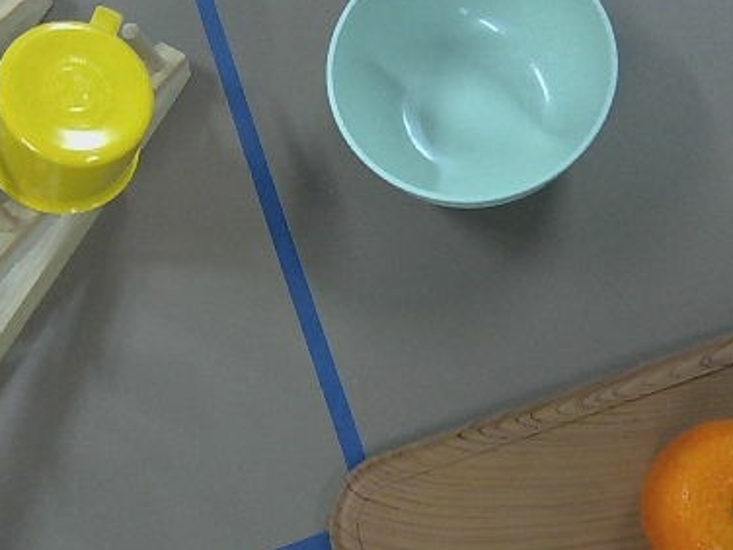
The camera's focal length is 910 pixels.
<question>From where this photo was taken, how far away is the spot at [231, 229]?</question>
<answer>47.8cm</answer>
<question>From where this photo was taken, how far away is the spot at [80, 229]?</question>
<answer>48.1cm</answer>
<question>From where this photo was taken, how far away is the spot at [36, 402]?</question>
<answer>46.9cm</answer>
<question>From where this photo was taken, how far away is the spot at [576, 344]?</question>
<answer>43.7cm</answer>
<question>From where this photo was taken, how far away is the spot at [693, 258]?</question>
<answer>43.9cm</answer>
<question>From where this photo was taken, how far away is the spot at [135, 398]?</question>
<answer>46.2cm</answer>
